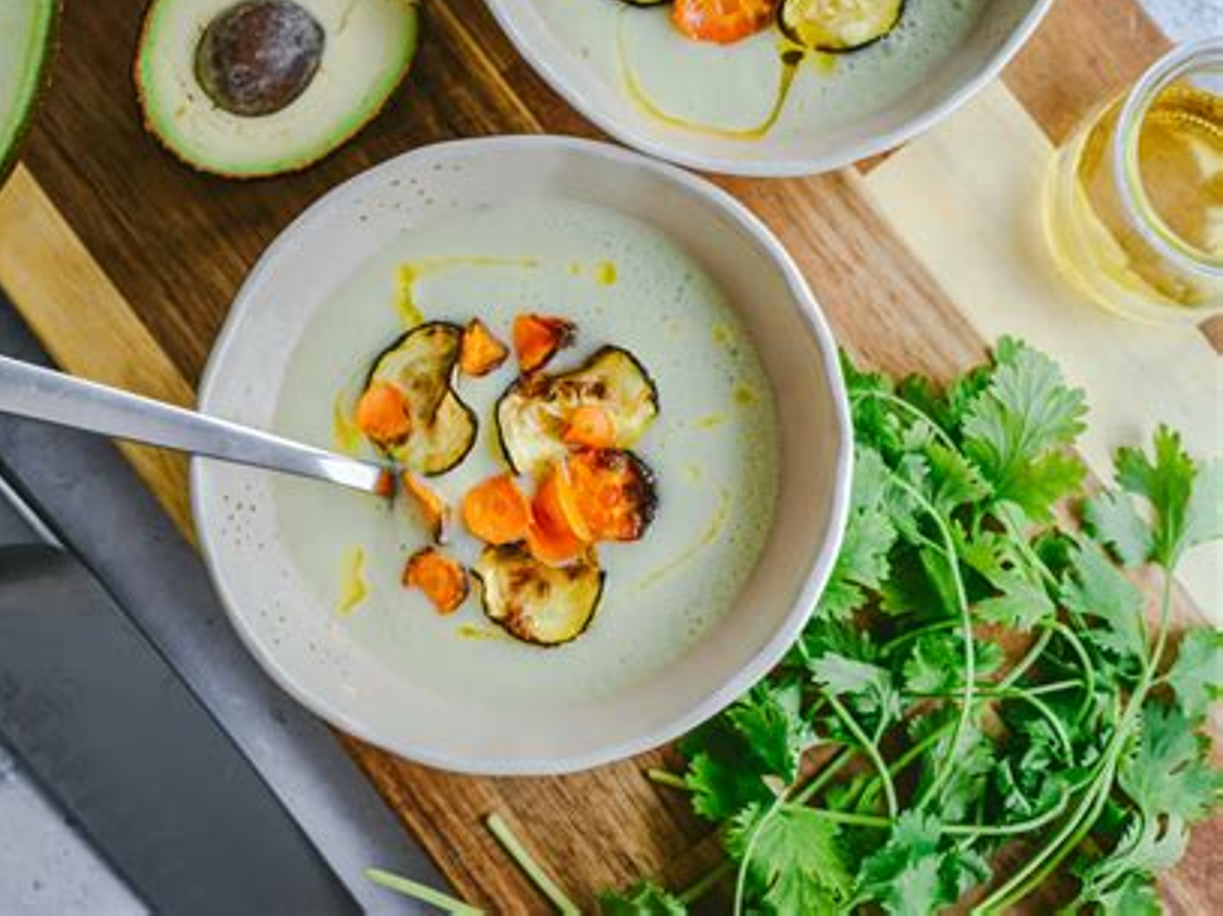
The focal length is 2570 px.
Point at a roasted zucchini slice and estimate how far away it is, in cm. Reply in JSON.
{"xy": [563, 397], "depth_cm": 66.4}
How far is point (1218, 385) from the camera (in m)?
0.722
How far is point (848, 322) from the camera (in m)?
0.710
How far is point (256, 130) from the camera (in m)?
0.671
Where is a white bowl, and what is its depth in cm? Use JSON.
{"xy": [440, 710], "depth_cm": 67.5}
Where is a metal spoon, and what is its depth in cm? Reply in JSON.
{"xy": [103, 412], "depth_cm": 62.9}
